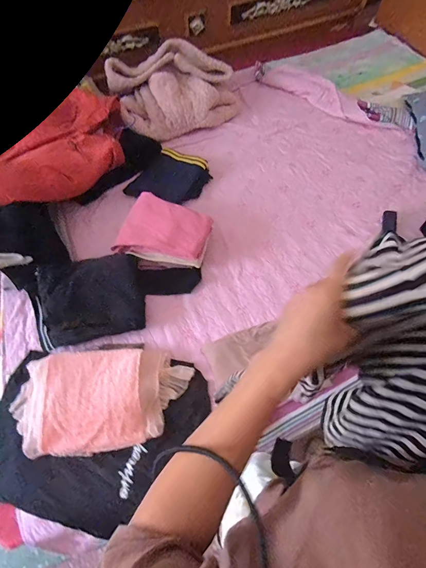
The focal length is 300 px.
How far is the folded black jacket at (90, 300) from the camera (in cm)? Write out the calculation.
Endpoints: (38, 310), (144, 294)
Actual span ≈ 33.4 cm
Span in pixels = √((144 - 38)² + (310 - 294)²) = 107 px
Distance = focal length × actual span / span in pixels = 300 × 33.4 / 107 = 93.6 cm
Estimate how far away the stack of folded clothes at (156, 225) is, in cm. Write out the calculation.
Endpoints: (123, 220), (206, 247)
Actual span ≈ 28.8 cm
Span in pixels = √((206 - 123)² + (247 - 220)²) = 87 px
Distance = focal length × actual span / span in pixels = 300 × 28.8 / 87 = 99.3 cm
